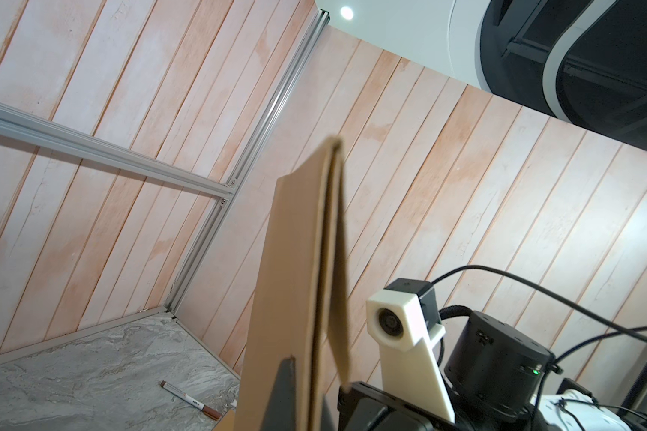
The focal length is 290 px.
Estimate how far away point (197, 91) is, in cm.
62.7
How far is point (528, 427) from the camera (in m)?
0.22
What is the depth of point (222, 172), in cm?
82.2
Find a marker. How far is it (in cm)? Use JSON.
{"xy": [168, 387], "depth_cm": 59.4}
